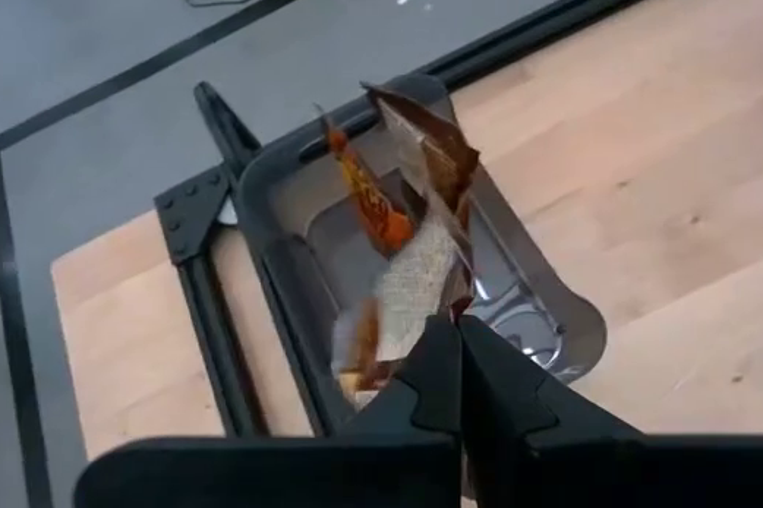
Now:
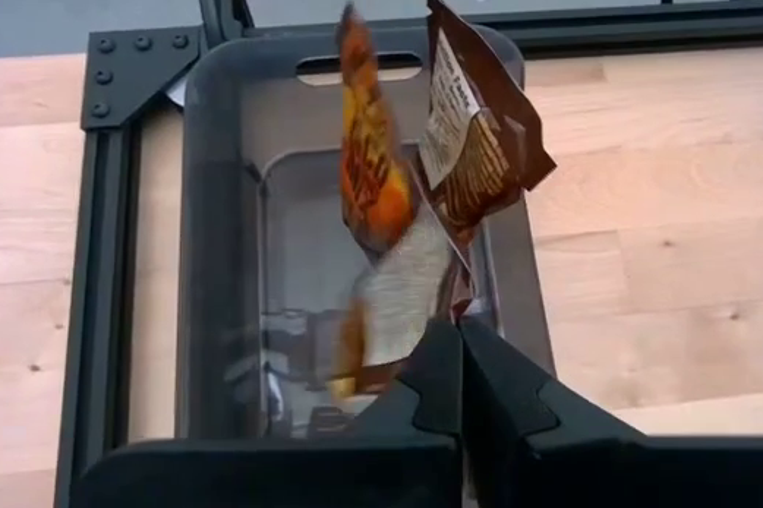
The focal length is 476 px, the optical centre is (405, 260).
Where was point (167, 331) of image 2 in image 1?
[282, 383]
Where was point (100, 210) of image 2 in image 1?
[206, 316]
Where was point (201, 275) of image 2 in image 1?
[291, 335]
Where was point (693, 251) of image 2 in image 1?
[645, 180]
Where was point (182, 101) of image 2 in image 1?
[233, 218]
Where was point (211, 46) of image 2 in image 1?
[237, 173]
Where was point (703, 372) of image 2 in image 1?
[685, 270]
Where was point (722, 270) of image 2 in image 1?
[674, 186]
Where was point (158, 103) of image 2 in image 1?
[215, 228]
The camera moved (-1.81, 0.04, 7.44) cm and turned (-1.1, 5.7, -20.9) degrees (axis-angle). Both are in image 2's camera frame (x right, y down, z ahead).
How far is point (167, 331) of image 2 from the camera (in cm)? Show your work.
In image 1: (282, 383)
Lens distortion: small
Corrected for the turn = (282, 383) rotated by (1.1, -5.7, 20.9) degrees = (196, 315)
Parallax in x = 196 - 167 = 29 px
Pixels from centre = 196 - 405 = -209 px
Depth = (focal length * move right - pixels from centre * move ahead) / parallax = (476 * (-1.81) - (-209) * 7.44) / 29 = (-861.56 - (-1554.96)) / 29 = 693.4 / 29 = 23.9 cm
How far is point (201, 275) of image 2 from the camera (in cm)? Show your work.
In image 1: (291, 335)
Lens distortion: small
Corrected for the turn = (291, 335) rotated by (1.1, -5.7, 20.9) degrees = (222, 272)
Parallax in x = 222 - 201 = 21 px
Pixels from centre = 222 - 405 = -183 px
Depth = (focal length * move right - pixels from centre * move ahead) / parallax = (476 * (-1.81) - (-183) * 7.44) / 21 = (-861.56 - (-1361.52)) / 21 = 499.96 / 21 = 23.8 cm
